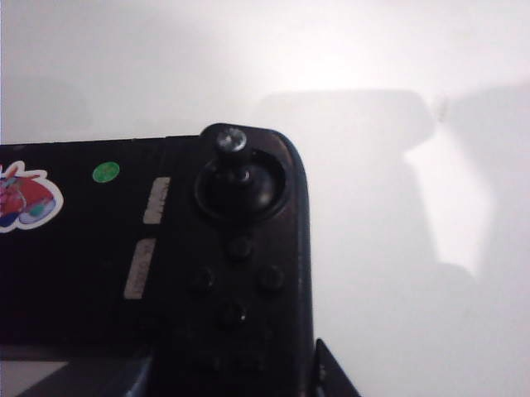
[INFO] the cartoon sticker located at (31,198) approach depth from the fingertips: 2.0 in.
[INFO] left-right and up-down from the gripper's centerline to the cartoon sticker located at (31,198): Left by 3.1 in / up by 0.4 in.
